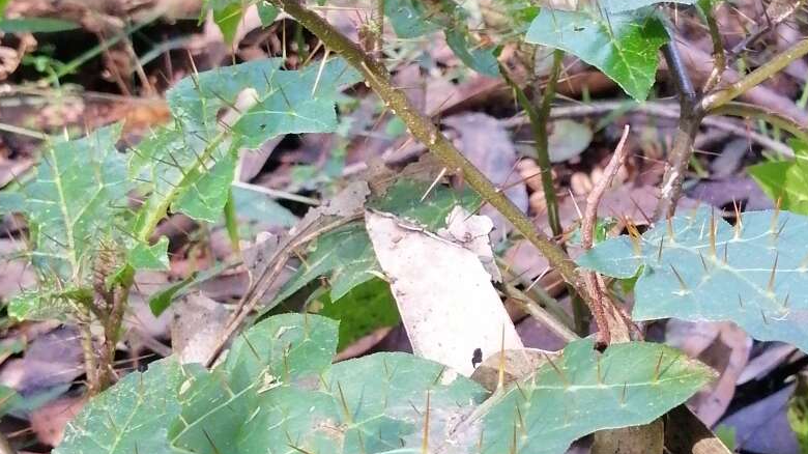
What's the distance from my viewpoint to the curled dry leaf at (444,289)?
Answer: ~32.3 cm
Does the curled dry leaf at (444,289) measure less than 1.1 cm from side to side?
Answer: No
